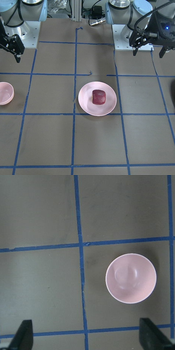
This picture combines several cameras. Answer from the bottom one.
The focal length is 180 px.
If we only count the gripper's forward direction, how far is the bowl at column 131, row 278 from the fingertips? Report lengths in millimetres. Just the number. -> 298
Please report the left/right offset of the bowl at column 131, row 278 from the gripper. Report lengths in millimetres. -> 142 to the right
